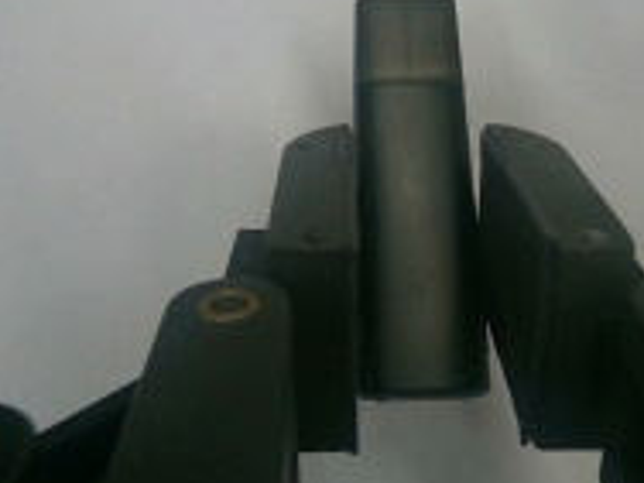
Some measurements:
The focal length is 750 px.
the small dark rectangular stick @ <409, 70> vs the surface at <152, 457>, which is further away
The small dark rectangular stick @ <409, 70>.
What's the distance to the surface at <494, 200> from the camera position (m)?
0.094 meters.
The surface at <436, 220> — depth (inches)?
3.9 inches.
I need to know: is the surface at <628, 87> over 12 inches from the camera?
No.
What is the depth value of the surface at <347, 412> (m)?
0.085 meters.
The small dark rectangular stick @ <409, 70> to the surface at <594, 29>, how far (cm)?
5.1 centimeters.
